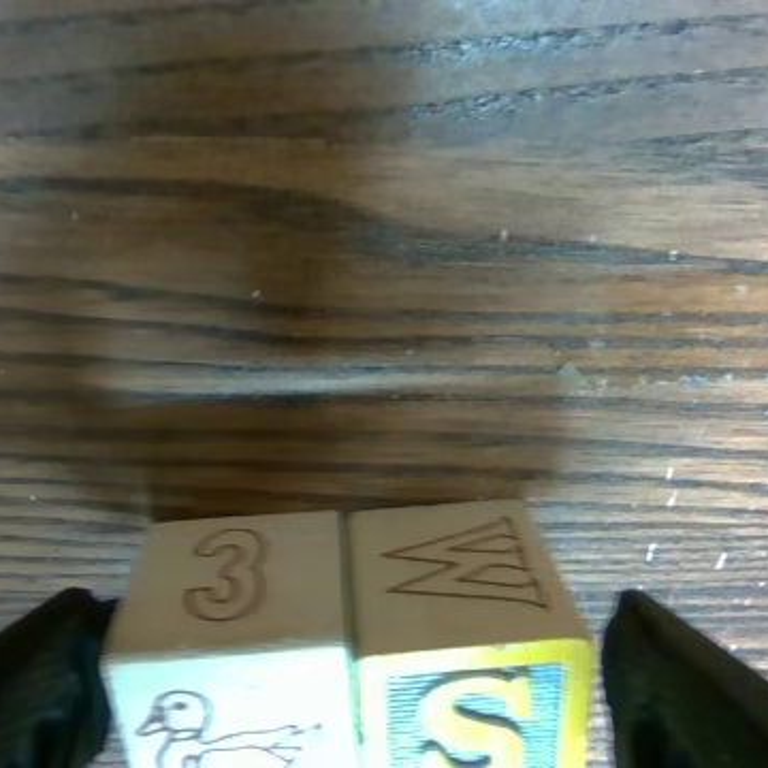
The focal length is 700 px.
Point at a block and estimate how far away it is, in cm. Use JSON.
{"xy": [474, 653], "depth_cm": 8.5}
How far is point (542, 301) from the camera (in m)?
0.10
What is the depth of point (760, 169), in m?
0.09
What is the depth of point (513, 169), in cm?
9.1
